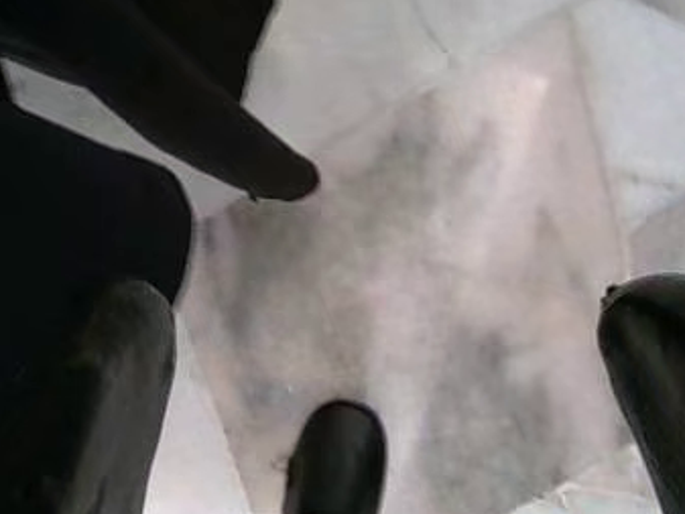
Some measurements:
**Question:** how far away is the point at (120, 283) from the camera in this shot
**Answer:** 3.7 inches

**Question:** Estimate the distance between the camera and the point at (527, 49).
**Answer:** 26.0 inches

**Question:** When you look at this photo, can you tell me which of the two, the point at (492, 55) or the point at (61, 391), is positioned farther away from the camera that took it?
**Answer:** The point at (492, 55)

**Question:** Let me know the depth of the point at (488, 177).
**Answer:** 25.6 inches

